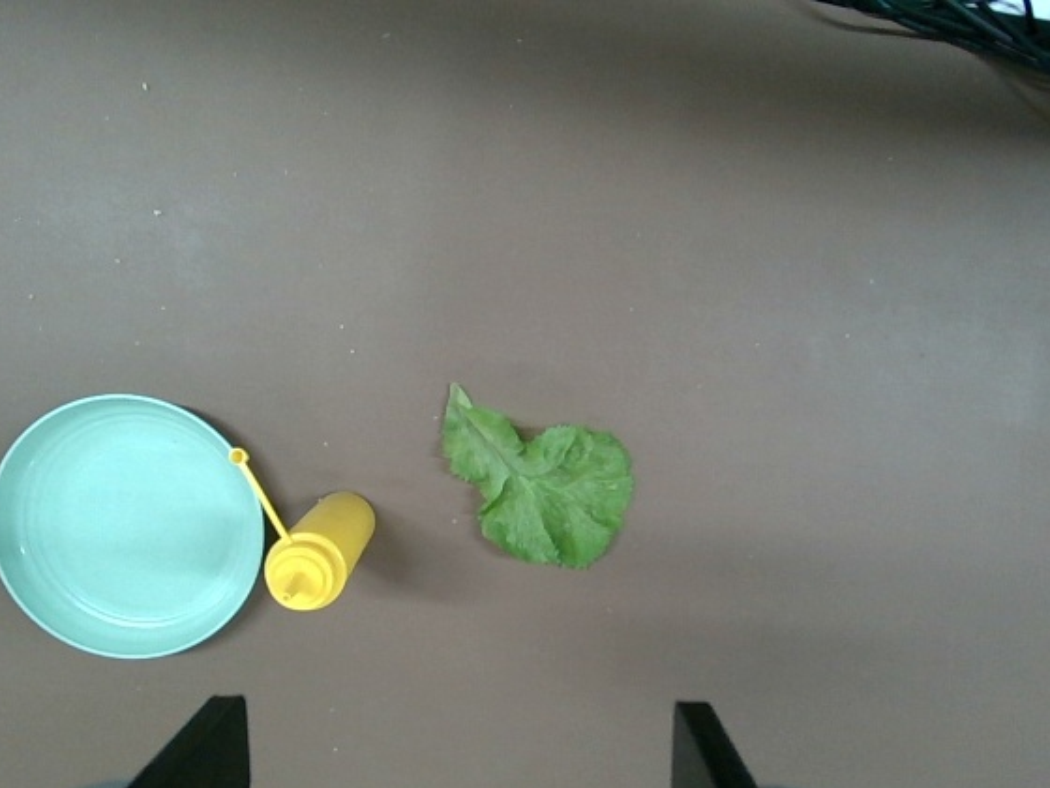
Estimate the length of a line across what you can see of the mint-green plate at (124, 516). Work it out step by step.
True span ≈ 19.7 cm
Opposite edges: (63, 408), (183, 648)
Span in the image = √((183 − 63)² + (648 − 408)²) = 268 px
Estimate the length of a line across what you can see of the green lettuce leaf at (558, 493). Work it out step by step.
True span ≈ 14.2 cm
Opposite edges: (449, 459), (623, 514)
Span in the image = √((623 − 449)² + (514 − 459)²) = 182 px
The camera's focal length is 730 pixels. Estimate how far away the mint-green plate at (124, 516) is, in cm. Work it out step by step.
Depth = focal length × true span ÷ span in the image = 730 × 19.7 ÷ 268 = 53.7 cm
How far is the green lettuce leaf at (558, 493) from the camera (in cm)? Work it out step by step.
Depth = focal length × true span ÷ span in the image = 730 × 14.2 ÷ 182 = 57.0 cm
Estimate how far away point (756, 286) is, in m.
0.558
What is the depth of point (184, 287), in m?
0.537
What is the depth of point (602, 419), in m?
0.565
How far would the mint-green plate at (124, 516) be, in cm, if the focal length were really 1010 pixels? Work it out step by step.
Depth = focal length × true span ÷ span in the image = 1010 × 19.7 ÷ 268 = 74.2 cm
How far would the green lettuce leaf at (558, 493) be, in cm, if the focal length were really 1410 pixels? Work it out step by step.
Depth = focal length × true span ÷ span in the image = 1410 × 14.2 ÷ 182 = 110.0 cm
